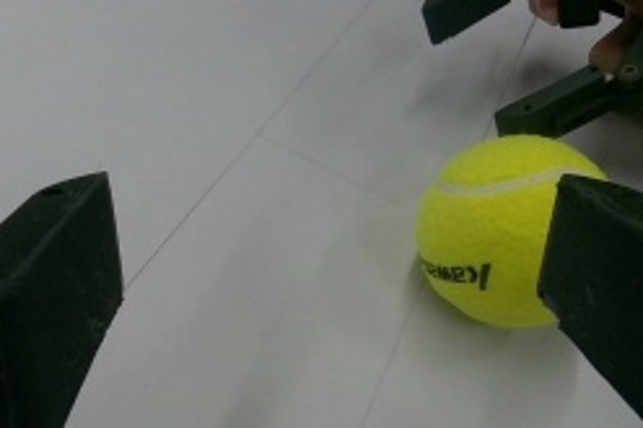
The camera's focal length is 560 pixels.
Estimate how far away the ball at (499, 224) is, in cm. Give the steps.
Real size ≈ 6.3 cm
Endpoints: (467, 315), (532, 134)
Size in pixels = √((532 − 467)² + (315 − 134)²) = 192 px
Depth = focal length × real size ÷ size in pixels = 560 × 6.3 ÷ 192 = 18.4 cm
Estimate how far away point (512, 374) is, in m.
0.204
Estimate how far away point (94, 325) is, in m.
0.094
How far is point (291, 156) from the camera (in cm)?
24.8
